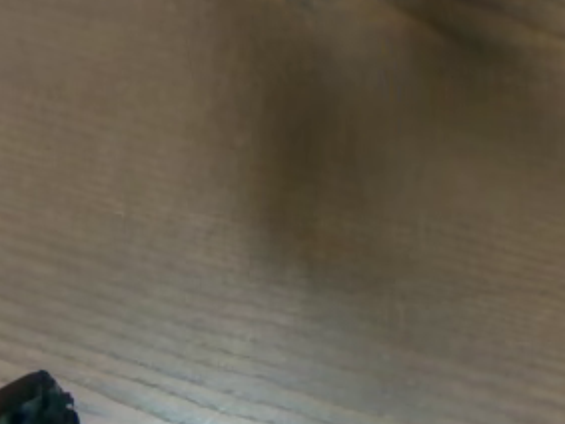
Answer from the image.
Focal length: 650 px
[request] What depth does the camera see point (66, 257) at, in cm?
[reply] Seen from the camera, point (66, 257) lies at a depth of 27.2 cm.
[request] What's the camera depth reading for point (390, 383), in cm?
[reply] Measured from the camera, point (390, 383) is 25.9 cm away.
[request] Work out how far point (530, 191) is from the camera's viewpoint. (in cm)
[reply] By my estimate, point (530, 191) is 26.3 cm from the camera.
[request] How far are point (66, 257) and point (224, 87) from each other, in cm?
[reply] Between point (66, 257) and point (224, 87), the distance is 9.2 cm.
